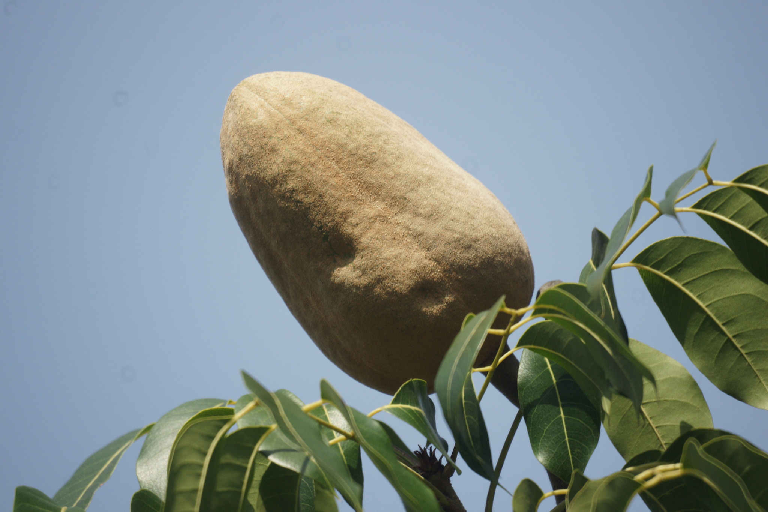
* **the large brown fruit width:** 3.3 inches
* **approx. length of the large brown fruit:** 5.5 inches
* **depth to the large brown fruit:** 10.7 inches
